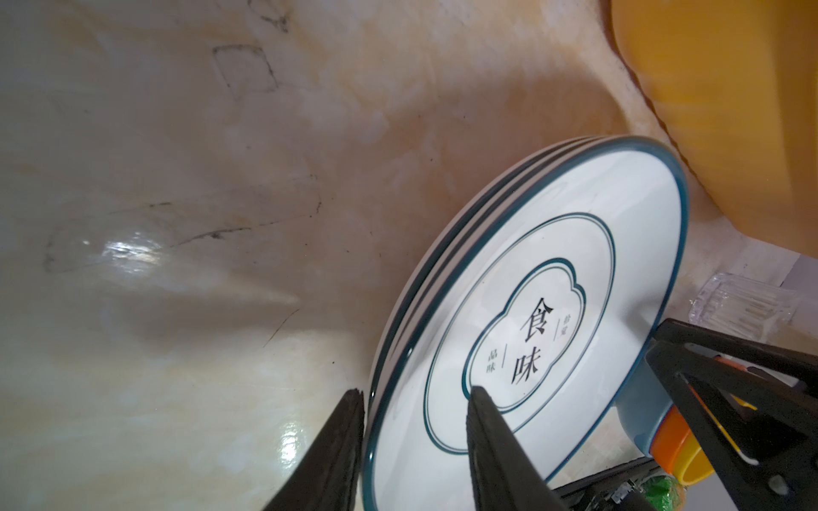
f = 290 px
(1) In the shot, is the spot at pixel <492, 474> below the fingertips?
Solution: yes
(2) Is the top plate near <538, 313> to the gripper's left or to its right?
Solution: right
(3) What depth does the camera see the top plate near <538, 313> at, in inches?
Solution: 5.7in
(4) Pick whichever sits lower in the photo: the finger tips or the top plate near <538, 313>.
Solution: the finger tips
